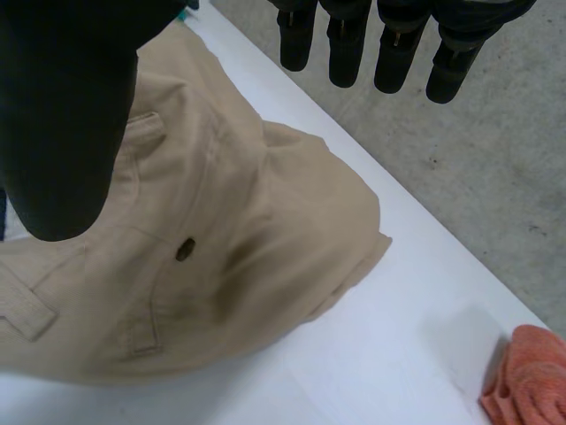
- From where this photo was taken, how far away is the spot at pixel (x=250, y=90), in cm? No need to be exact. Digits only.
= 58
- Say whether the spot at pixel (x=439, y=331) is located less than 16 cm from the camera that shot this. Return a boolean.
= False
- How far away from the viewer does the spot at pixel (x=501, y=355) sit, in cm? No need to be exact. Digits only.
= 43
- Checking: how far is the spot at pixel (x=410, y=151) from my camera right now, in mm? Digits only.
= 687
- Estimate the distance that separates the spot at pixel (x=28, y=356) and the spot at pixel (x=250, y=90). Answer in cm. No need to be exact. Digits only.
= 50
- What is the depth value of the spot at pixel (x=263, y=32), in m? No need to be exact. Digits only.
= 0.82
